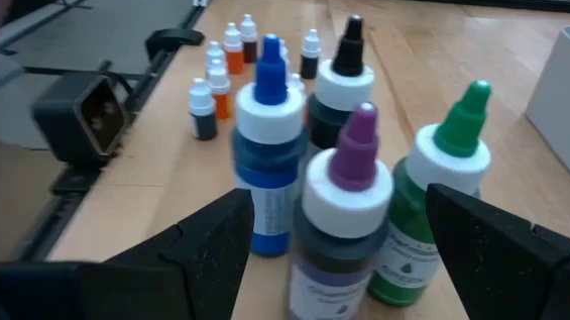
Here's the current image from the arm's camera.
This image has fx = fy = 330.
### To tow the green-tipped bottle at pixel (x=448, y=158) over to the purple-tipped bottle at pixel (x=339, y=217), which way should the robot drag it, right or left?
left

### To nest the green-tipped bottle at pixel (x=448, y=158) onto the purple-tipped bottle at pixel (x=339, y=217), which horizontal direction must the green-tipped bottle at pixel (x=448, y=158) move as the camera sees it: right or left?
left

